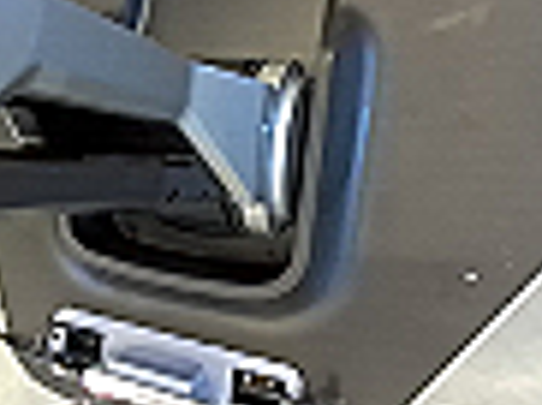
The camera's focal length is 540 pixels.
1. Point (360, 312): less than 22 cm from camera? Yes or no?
no
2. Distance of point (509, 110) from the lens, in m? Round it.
Roughly 0.38 m from the viewpoint.
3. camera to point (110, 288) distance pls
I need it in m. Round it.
0.45 m from the camera.
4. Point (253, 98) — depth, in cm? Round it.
It's 31 cm away.
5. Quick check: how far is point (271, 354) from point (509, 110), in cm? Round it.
Straight line: 23 cm.
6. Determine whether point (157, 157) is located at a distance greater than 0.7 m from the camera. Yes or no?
no
